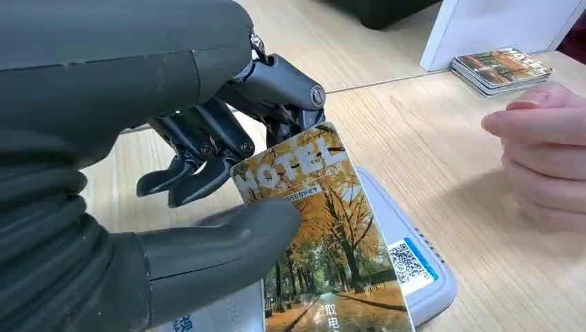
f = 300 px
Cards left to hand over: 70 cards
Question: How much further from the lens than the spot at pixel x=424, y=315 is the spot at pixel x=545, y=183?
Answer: 2.6cm

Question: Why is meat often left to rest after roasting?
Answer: Resting helps the meat keep its juices when it is cut.

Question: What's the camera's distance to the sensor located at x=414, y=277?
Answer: 11.3cm

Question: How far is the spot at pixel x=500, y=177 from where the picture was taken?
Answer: 18.1cm

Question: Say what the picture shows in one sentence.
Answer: A black robotic hand grips a motel card with an autumn picture over a wooden-looking table, with a person's hand nearby.

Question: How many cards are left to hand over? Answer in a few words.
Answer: 70 cards

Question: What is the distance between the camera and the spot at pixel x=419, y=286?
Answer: 11.1cm

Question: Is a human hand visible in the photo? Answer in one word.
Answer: Yes

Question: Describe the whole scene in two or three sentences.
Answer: A black robotic hand holds a card printed with an autumn tree scene and the word MOTEL above a pale device on a light wood-grain table. A stack of similar cards sits at the upper right, next to a person's hand. A white panel stands on the table near the stack.

